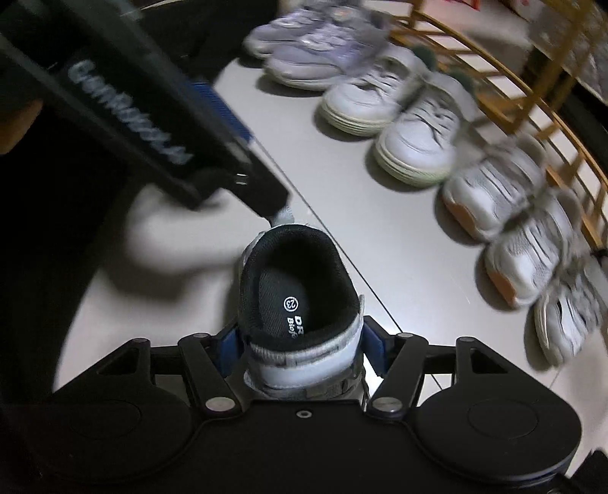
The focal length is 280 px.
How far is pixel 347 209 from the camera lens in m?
0.250

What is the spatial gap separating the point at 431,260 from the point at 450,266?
21mm

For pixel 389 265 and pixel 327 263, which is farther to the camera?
pixel 389 265

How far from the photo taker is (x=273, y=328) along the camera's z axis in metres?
0.126

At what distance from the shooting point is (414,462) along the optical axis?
0.039m

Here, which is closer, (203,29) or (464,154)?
(203,29)

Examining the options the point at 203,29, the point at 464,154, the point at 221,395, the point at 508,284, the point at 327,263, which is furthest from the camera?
the point at 464,154

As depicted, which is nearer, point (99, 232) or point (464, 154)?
point (99, 232)

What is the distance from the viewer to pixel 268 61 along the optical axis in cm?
29.0

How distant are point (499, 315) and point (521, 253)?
0.063 m

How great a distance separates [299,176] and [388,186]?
8.8 centimetres

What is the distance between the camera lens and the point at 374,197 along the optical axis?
0.847 feet

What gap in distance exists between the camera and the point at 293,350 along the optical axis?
0.344 feet

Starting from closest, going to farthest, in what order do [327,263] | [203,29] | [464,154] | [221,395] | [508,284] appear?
[221,395] < [327,263] < [508,284] < [203,29] < [464,154]

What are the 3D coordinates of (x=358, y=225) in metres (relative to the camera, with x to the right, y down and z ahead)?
(0.047, -0.026, 0.245)

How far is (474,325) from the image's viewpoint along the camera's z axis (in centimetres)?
21.5

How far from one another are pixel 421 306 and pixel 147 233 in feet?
0.805

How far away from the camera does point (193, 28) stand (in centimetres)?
22.5

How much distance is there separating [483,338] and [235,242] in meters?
0.235

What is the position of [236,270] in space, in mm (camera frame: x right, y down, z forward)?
(-54, 12, 220)

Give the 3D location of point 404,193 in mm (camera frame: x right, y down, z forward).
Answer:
(98, -60, 263)

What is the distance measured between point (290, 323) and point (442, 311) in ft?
0.508

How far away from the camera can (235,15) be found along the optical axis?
28.4 cm
